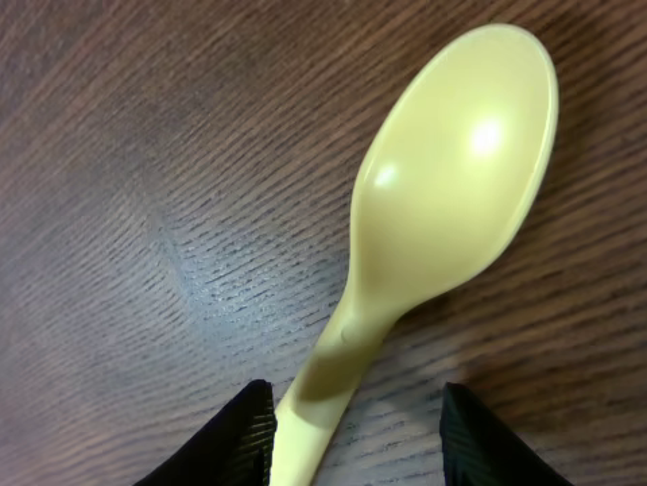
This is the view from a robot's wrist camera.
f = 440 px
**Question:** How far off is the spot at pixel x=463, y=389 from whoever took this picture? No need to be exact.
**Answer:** Its depth is about 8 centimetres.

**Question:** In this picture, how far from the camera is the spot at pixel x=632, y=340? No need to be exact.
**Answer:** That's 8 centimetres.

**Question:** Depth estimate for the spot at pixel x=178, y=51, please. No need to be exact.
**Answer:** The camera is 12 centimetres from the spot at pixel x=178, y=51.

